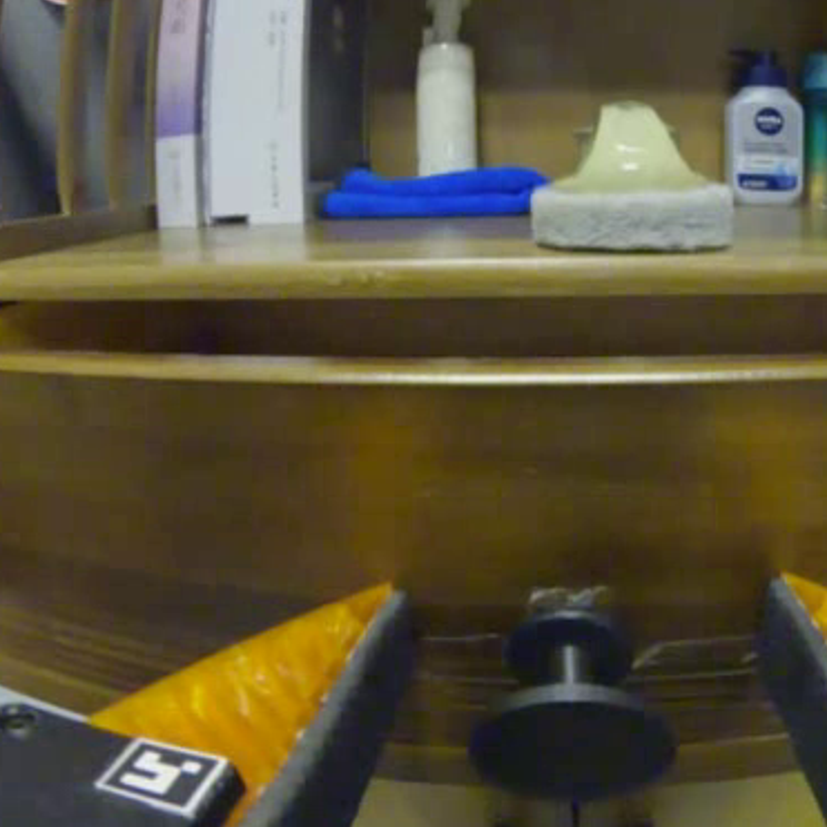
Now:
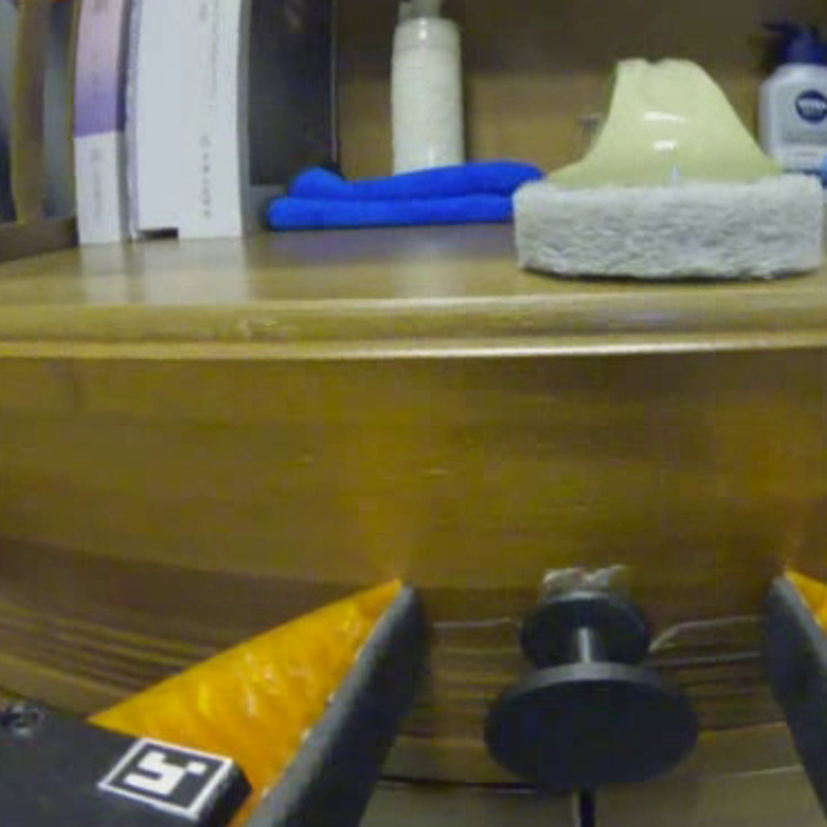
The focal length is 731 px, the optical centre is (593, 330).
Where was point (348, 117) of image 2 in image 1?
[378, 124]
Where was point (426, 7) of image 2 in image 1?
[446, 33]
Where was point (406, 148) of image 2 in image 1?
[429, 152]
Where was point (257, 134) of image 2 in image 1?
[312, 140]
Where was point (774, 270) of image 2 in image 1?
[696, 245]
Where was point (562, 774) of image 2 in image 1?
moved
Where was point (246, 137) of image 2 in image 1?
[306, 142]
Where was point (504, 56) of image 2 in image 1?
[512, 75]
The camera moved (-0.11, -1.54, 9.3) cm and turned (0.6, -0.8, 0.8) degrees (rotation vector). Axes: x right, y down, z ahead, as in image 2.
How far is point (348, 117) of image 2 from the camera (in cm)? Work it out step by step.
Same point in image 1: (378, 124)
Lens distortion: too large to triangulate
Depth by eye ≈ 45.2 cm
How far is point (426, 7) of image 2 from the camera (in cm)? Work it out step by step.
Same point in image 1: (446, 33)
Lens distortion: too large to triangulate
Depth by eye ≈ 40.9 cm
